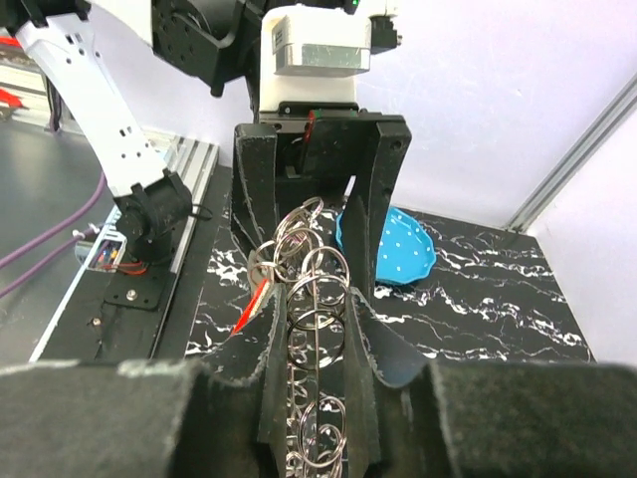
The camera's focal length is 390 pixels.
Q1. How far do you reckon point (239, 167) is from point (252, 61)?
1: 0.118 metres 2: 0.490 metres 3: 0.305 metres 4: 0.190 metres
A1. 1: 0.118 metres

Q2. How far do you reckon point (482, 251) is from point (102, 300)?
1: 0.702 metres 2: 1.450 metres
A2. 1: 0.702 metres

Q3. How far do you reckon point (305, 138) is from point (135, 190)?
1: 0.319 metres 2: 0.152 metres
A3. 1: 0.319 metres

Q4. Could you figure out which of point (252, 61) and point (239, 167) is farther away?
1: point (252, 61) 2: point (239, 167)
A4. 1: point (252, 61)

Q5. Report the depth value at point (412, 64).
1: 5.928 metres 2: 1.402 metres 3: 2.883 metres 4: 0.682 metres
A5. 4: 0.682 metres

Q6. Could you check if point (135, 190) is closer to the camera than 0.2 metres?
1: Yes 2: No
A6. 2: No

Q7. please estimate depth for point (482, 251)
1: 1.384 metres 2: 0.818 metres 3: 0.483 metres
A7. 2: 0.818 metres

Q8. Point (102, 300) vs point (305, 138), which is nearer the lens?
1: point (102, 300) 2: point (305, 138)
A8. 2: point (305, 138)

